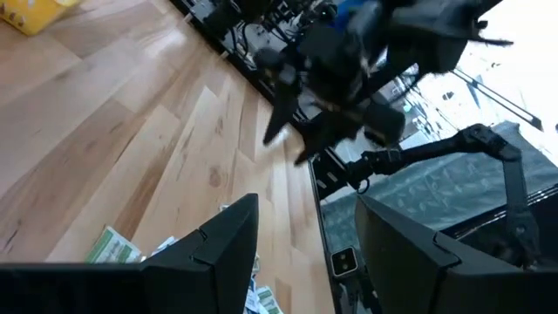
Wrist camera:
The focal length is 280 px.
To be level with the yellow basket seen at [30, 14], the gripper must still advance 0.187 m.
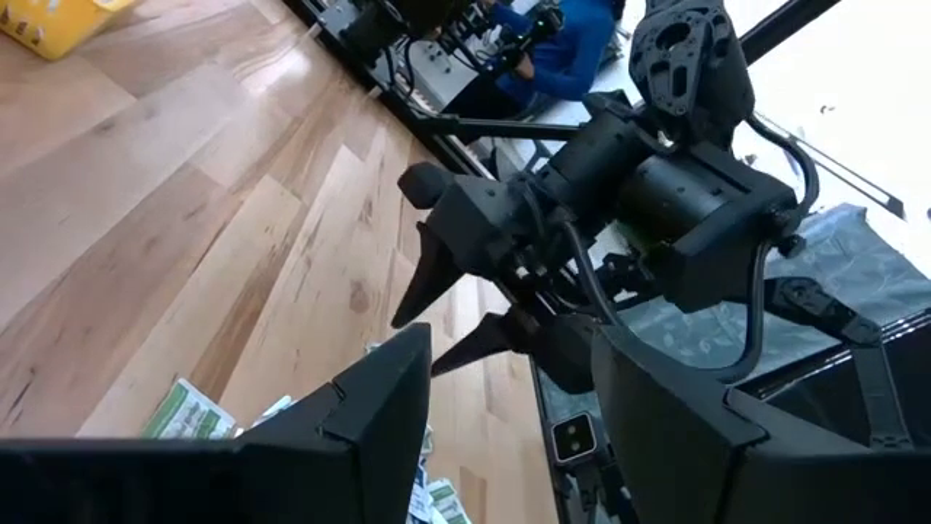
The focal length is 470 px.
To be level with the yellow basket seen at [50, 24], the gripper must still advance 0.187 m.
